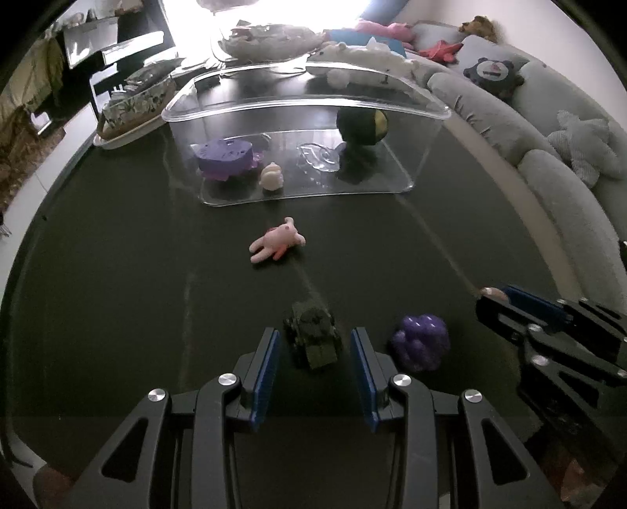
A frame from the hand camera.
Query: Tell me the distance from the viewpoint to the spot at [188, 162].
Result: The spot at [188, 162] sits about 0.152 metres away.
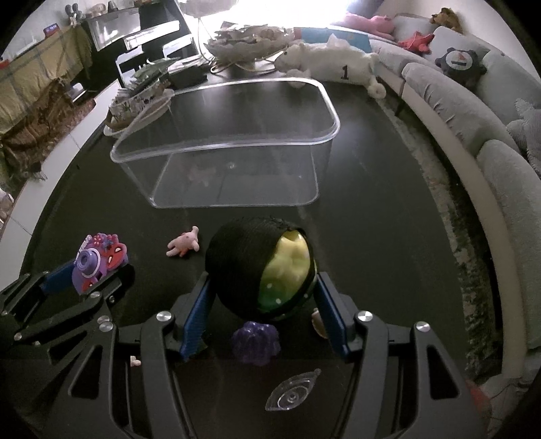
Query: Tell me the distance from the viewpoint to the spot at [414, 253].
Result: The spot at [414, 253] sits about 0.183 metres away.
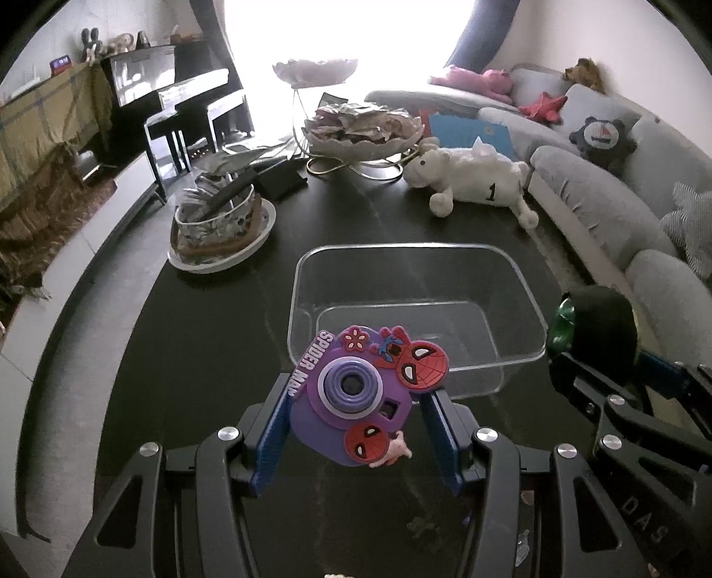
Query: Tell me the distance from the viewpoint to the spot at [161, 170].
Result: The spot at [161, 170] sits about 1.685 metres away.
